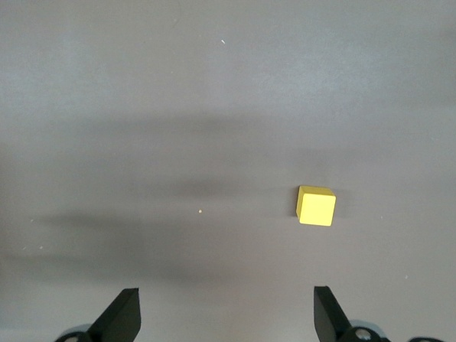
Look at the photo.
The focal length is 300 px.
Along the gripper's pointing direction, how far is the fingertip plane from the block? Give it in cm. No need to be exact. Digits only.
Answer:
29
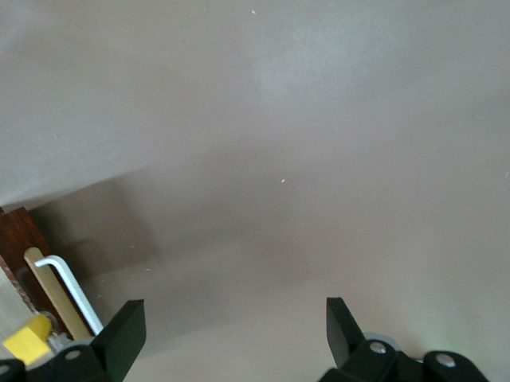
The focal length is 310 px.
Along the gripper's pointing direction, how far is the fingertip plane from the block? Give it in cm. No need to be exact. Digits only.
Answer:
26
